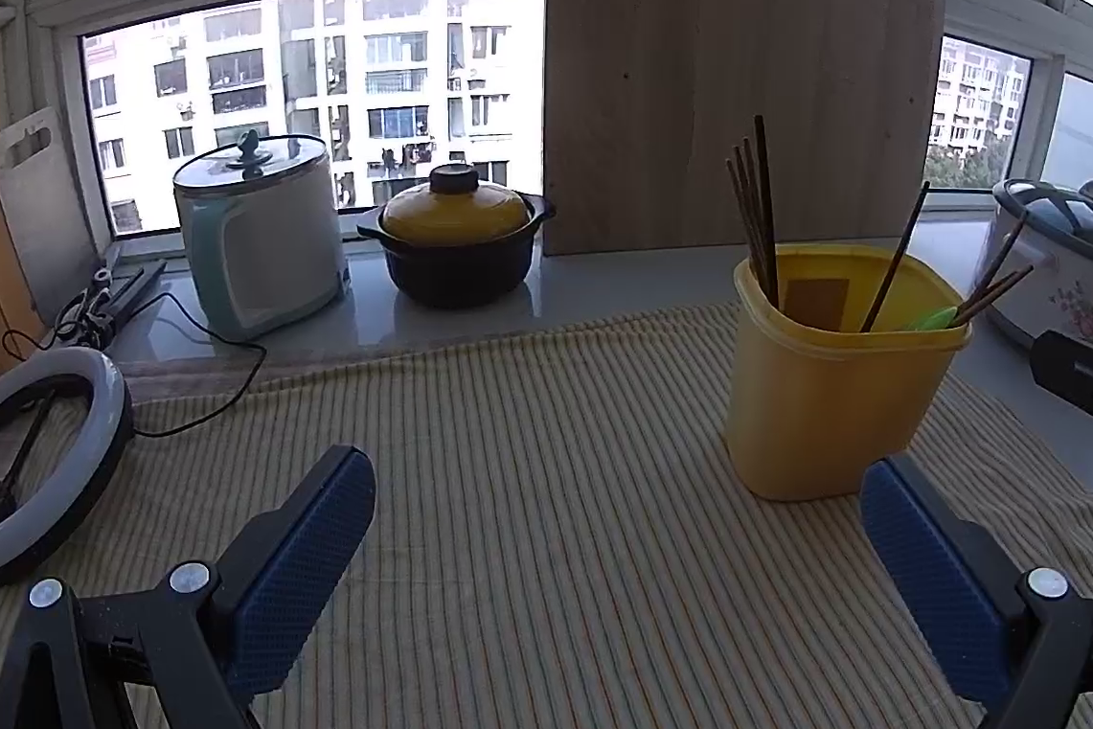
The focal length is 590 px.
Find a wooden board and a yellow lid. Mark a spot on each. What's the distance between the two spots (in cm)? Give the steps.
Wooden board: at (693, 21), depth ≈ 60.3 cm
Yellow lid: at (453, 207), depth ≈ 54.1 cm
Difference across the image ≈ 32.3 cm
Depth difference = 60.3 − 54.1 = 6.2 cm
Straight-line distance = √(difference across the image² + depth difference²) = √(32.3² + 6.2²) = 32.9 cm
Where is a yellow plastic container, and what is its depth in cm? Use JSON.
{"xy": [820, 406], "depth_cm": 31.7}
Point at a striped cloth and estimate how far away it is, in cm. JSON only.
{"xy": [570, 626], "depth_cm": 28.0}
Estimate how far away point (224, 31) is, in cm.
54.5
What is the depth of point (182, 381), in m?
0.42
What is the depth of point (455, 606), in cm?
28.5
